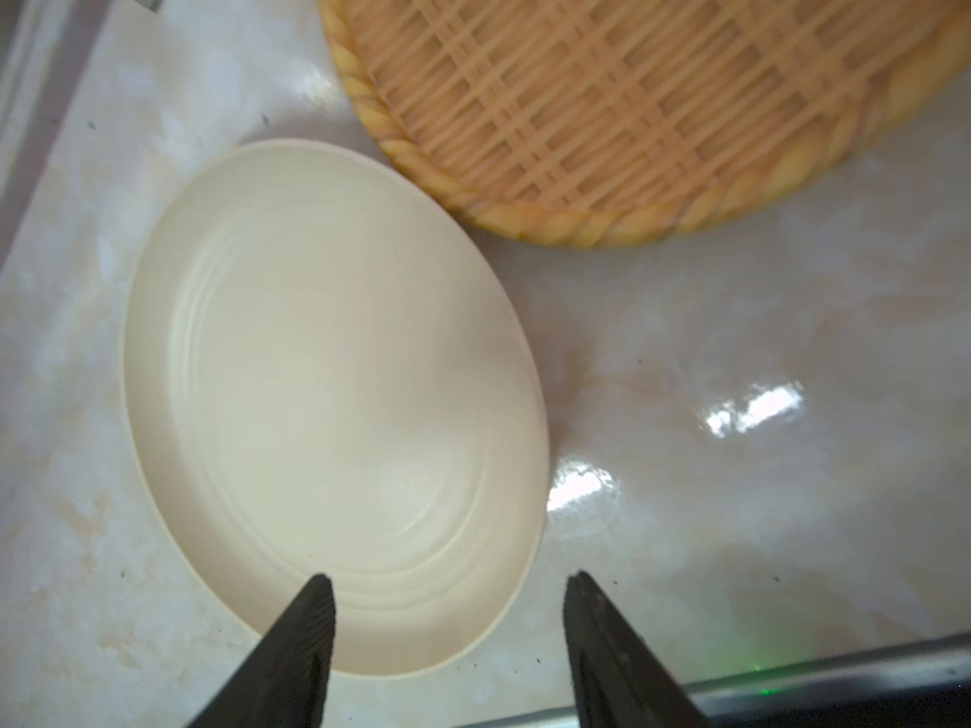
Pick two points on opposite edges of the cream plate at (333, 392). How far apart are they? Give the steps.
Physical size ≈ 20.5 cm
Edges: (235, 151), (435, 665)
Apparent size = sqrt((435 - 235)^2 + (665 - 151)^2) = 552 px
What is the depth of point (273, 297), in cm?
18.4
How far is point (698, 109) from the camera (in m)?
0.106
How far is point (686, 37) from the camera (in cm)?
10.6
